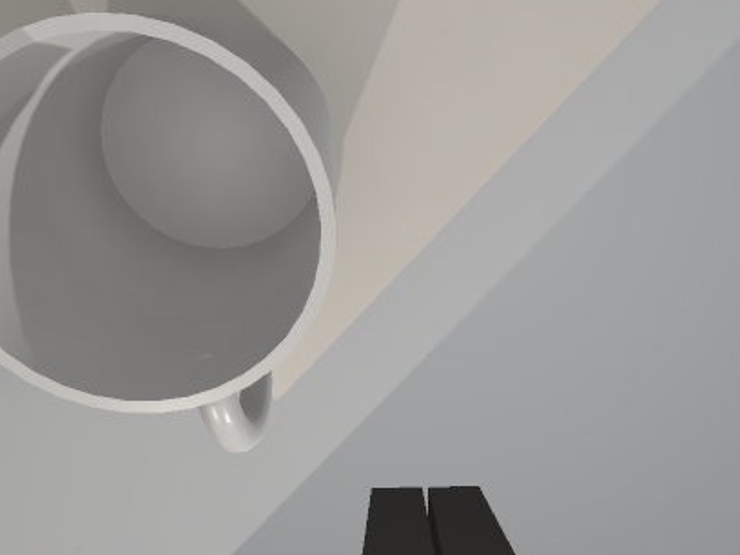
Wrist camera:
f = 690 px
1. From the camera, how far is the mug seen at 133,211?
roughly 243 mm
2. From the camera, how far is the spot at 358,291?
roughly 264 mm
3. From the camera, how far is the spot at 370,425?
roughly 1296 mm
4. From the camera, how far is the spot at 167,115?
roughly 234 mm
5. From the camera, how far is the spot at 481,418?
roughly 1304 mm
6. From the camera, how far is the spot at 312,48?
roughly 232 mm
